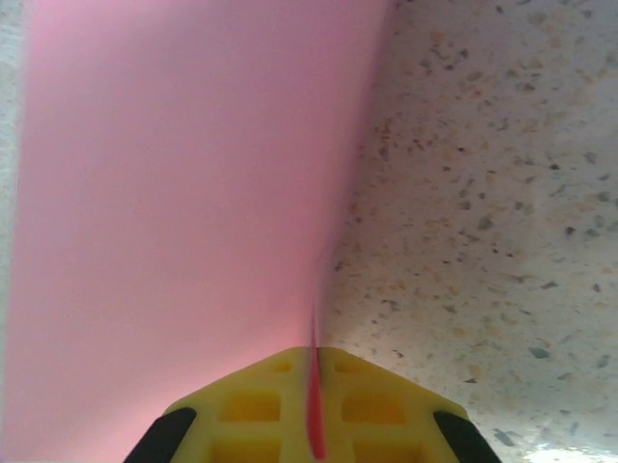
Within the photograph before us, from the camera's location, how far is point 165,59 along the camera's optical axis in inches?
6.53

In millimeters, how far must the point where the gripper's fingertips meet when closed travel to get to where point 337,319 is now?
38

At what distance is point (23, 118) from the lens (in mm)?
229

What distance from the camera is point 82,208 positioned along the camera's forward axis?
0.203m

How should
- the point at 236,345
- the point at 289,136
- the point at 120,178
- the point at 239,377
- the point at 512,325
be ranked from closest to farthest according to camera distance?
the point at 239,377
the point at 512,325
the point at 289,136
the point at 236,345
the point at 120,178

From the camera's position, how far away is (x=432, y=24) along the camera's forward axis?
10.3 centimetres

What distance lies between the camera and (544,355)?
3.68 inches

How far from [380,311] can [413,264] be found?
19 millimetres

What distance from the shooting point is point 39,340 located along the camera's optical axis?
8.91 inches

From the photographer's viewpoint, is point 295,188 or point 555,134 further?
point 295,188

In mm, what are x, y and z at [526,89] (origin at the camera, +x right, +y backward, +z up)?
(53, -91, 35)

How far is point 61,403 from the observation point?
0.717 ft

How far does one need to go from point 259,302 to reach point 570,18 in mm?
127

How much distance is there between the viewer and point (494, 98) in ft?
0.314

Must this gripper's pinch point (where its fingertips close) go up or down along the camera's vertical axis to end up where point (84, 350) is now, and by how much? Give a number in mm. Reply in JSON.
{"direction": "down", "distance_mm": 32}

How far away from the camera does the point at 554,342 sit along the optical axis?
9.2 centimetres

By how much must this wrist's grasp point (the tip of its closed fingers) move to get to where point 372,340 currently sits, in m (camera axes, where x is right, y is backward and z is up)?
(0.019, -0.029, -0.002)

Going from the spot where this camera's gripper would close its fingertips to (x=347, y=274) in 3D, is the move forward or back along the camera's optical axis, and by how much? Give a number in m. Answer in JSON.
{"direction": "forward", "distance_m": 0.033}

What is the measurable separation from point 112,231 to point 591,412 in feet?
0.659

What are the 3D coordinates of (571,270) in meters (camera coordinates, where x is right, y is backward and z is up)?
(0.063, -0.089, -0.009)

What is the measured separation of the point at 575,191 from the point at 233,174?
11.3cm

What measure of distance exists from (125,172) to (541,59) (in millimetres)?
174

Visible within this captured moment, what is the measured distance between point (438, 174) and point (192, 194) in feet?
0.339

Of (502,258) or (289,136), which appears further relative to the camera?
(289,136)

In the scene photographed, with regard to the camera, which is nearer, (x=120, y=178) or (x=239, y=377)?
(x=239, y=377)

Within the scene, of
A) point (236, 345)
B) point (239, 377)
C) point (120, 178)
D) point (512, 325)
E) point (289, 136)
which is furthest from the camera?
point (120, 178)

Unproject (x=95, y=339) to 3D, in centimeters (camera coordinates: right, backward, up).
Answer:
(-11.6, -20.2, -5.9)
